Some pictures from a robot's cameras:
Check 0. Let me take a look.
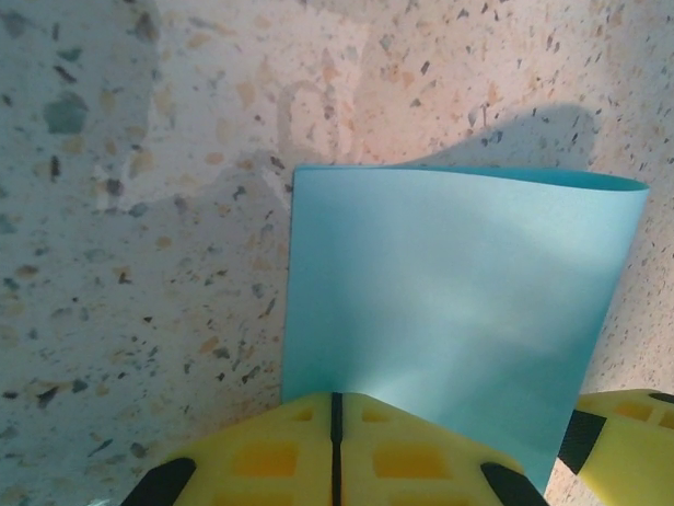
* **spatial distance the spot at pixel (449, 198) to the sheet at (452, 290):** 0.022 m.
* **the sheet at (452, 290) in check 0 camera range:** 0.096 m.
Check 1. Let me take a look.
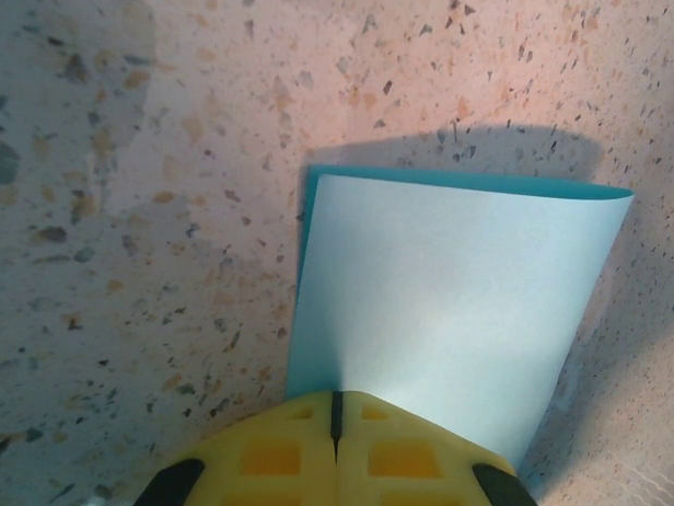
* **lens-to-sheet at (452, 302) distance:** 0.097 m.
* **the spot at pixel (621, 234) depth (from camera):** 0.147 m.
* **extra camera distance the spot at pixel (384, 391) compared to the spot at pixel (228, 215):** 0.031 m.
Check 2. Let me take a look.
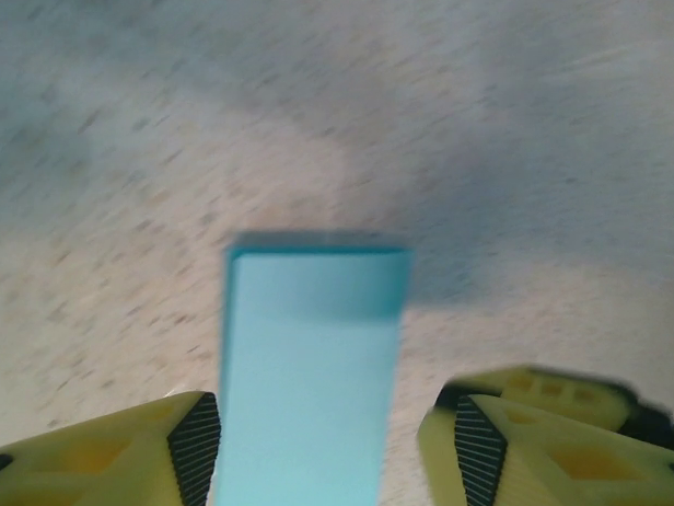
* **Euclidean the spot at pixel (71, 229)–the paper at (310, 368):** 0.114 m.
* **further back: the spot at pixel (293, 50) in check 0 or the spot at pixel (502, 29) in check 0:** The spot at pixel (502, 29) in check 0.
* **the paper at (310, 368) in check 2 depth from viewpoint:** 0.198 m.
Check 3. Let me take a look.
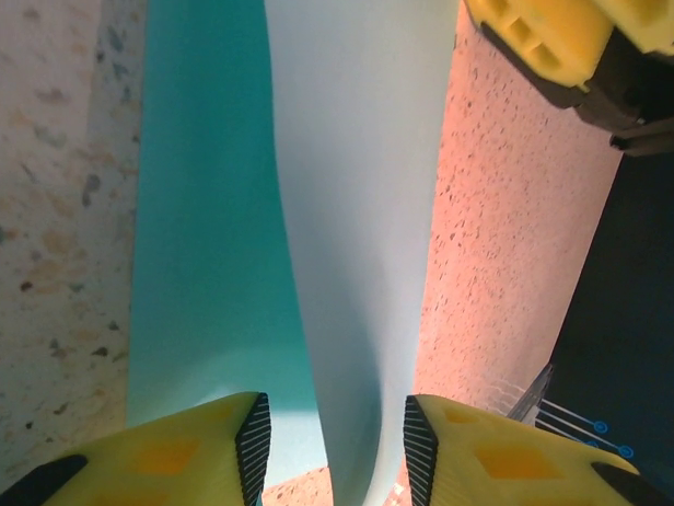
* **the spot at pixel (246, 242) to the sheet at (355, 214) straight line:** 0.038 m.
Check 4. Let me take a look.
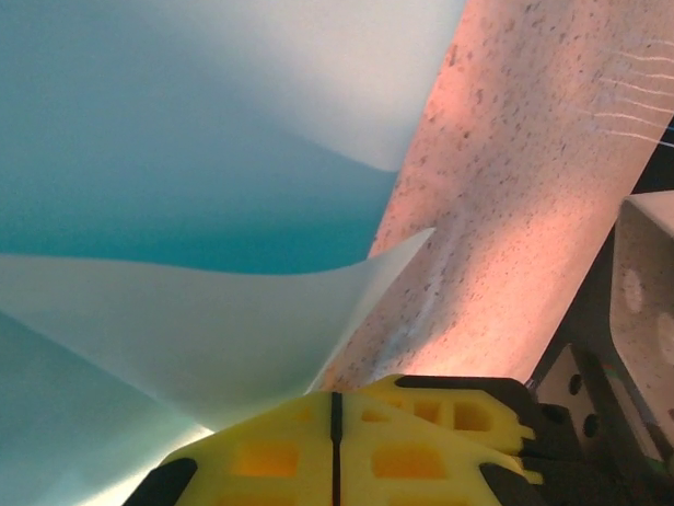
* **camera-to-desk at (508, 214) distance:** 0.185 m.
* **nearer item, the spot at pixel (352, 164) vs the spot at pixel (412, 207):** The spot at pixel (352, 164).
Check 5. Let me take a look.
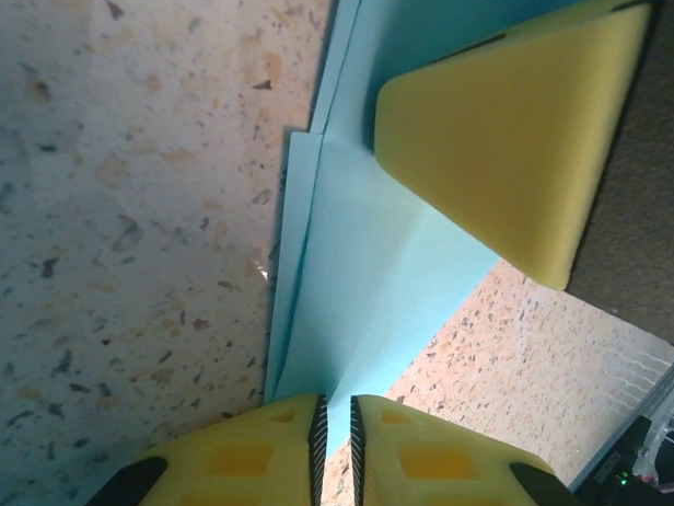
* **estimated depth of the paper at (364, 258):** 0.090 m.
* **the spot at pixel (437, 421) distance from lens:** 0.076 m.
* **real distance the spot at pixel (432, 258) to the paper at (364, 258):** 0.024 m.
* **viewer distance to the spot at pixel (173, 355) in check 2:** 0.160 m.
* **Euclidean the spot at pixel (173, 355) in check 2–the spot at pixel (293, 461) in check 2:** 0.085 m.
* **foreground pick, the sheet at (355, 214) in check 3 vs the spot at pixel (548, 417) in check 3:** The sheet at (355, 214) in check 3.
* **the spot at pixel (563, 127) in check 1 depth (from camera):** 0.107 m.
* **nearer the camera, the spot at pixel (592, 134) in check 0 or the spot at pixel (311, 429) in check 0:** The spot at pixel (311, 429) in check 0.
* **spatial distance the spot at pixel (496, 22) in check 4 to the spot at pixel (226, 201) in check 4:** 0.085 m.
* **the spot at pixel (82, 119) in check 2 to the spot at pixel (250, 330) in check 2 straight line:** 0.098 m.
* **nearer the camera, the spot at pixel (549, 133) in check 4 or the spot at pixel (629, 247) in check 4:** The spot at pixel (629, 247) in check 4.
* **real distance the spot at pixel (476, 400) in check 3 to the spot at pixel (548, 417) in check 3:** 0.427 m.
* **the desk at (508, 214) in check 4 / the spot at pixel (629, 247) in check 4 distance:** 0.090 m.
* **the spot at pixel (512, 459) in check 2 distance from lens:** 0.071 m.
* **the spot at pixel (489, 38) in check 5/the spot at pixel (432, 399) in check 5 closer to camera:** The spot at pixel (489, 38) in check 5.
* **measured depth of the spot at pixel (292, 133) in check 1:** 0.068 m.
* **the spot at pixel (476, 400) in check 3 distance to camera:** 0.327 m.
